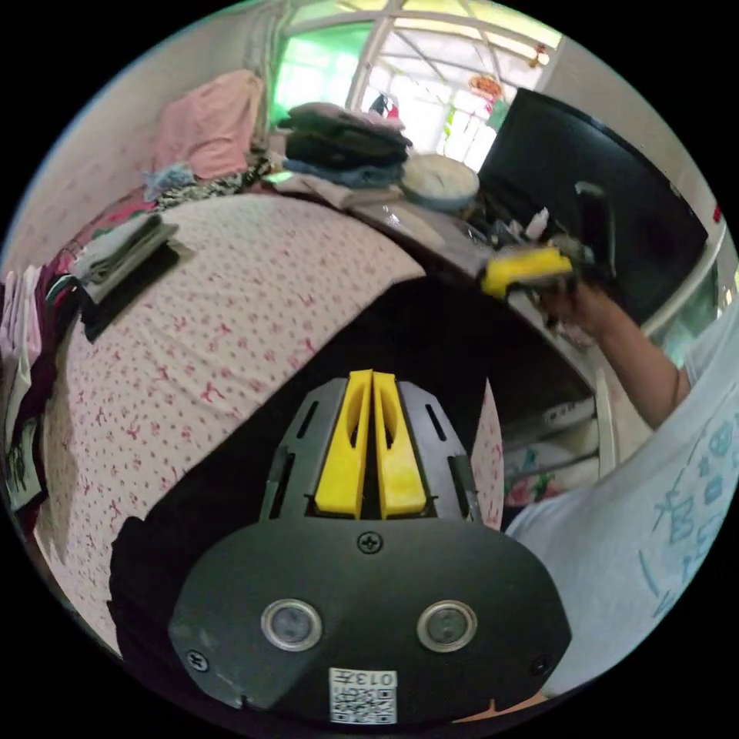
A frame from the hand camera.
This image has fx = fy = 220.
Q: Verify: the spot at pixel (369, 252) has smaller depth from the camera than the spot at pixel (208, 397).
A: no
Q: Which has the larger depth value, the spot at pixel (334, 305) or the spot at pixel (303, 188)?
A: spot at pixel (303, 188)
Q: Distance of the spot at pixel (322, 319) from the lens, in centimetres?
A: 36.0
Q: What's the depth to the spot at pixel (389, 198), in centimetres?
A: 64.7
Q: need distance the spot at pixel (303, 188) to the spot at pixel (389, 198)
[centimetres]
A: 31.4
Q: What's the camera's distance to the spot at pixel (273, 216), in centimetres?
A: 49.7
